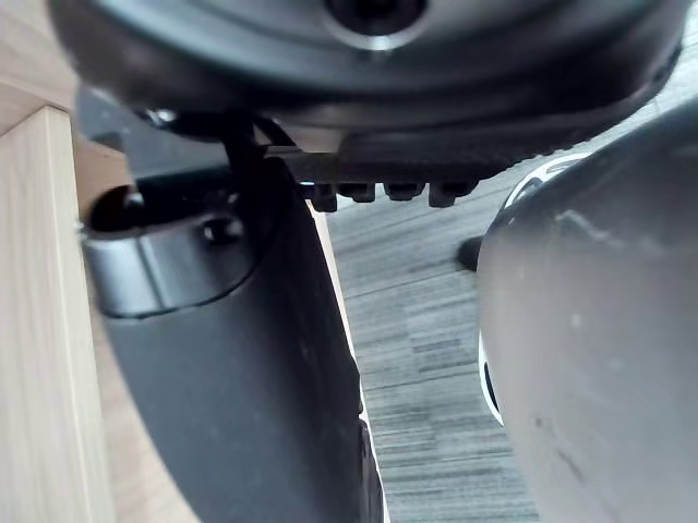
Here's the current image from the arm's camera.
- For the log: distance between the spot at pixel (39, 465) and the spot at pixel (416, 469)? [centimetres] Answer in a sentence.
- The spot at pixel (39, 465) and the spot at pixel (416, 469) sit about 52.3 cm from each other.
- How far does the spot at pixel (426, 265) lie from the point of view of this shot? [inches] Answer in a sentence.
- The spot at pixel (426, 265) is at a depth of 22.4 in.
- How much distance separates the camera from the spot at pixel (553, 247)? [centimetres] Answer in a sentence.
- From the viewpoint of this photo, the spot at pixel (553, 247) is 7.6 cm away.
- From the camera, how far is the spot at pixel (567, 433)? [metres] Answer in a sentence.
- In camera coordinates, the spot at pixel (567, 433) has a depth of 0.082 m.
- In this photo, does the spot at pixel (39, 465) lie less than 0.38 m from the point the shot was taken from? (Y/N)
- Y.
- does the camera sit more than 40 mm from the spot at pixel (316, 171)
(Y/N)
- Y.
